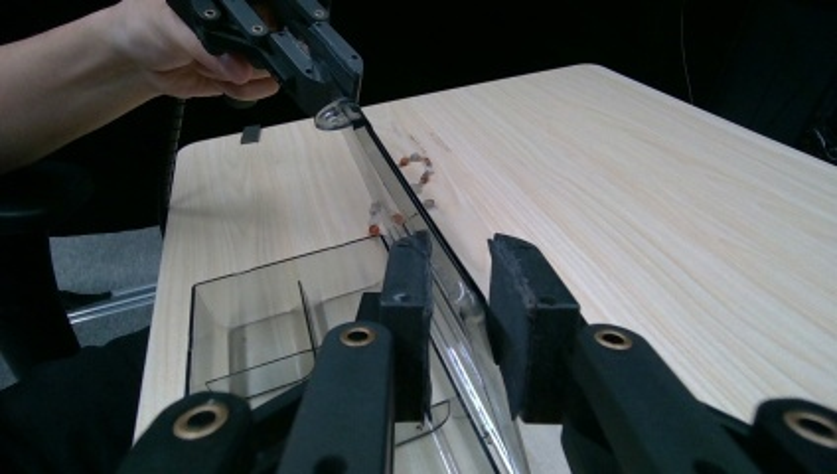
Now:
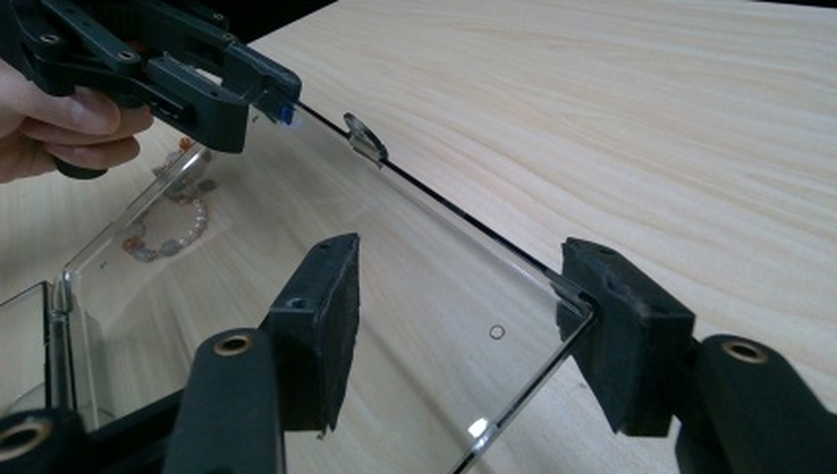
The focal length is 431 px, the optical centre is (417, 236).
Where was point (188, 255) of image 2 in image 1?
hidden
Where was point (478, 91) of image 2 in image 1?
[645, 195]
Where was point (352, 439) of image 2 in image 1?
hidden
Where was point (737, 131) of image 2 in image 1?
out of view
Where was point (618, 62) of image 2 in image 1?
[768, 208]
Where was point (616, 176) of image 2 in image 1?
[754, 298]
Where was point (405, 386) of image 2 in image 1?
hidden
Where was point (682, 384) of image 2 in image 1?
on the gripper
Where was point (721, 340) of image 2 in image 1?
on the gripper
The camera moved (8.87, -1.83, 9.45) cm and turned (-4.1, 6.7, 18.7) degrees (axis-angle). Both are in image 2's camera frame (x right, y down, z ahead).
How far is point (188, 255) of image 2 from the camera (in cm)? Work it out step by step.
In image 1: hidden, so can't triangulate
Depth ≈ 24.5 cm
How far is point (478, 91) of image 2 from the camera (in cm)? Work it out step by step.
In image 1: (645, 195)
Lens distortion: small
With the camera's turn undone = (645, 195) rotated by (4.1, -6.7, -18.7) degrees = (559, 106)
Parallax in x = 559 - 478 = 81 px
Pixels from centre = 559 - 417 = 142 px
Depth = (focal length × move right - pixels from centre × move ahead) / parallax = (431 × 8.87 - 142 × 9.45) / 81 = (3822.97 - 1341.9) / 81 = 2481.07 / 81 = 30.6 cm
